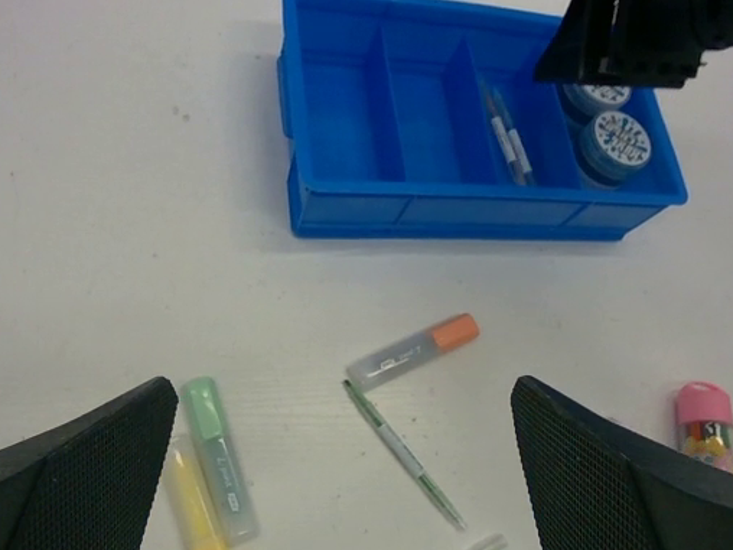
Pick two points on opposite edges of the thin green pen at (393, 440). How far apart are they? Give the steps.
Actual size ≈ 14.6 cm
Edge pixels: (345, 380), (463, 529)
Size in the image = √((463 − 345)² + (529 − 380)²) = 190 px
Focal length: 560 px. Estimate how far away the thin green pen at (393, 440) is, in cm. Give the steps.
Depth = focal length × actual size / size in the image = 560 × 14.6 / 190 = 43.0 cm
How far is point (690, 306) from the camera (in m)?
0.56
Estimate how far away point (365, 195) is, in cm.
41.5
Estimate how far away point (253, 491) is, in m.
0.40
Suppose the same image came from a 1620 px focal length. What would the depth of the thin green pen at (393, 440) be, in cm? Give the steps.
Depth = focal length × actual size / size in the image = 1620 × 14.6 / 190 = 124.5 cm
